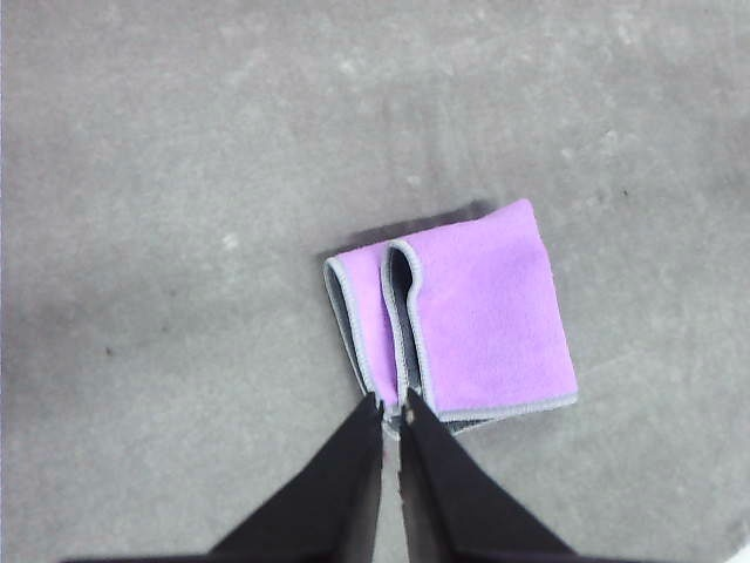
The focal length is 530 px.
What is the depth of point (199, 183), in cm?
31.7
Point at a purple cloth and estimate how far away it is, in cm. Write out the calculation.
Location: (447, 310)
Edges: (425, 232), (481, 418)
Apparent size = √((481 − 425)² + (418 − 232)²) = 194 px
True size ≈ 11.7 cm
Depth = focal length × true size / apparent size = 530 × 11.7 / 194 = 32.0 cm
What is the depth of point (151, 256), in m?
0.30
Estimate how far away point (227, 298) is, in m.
0.31
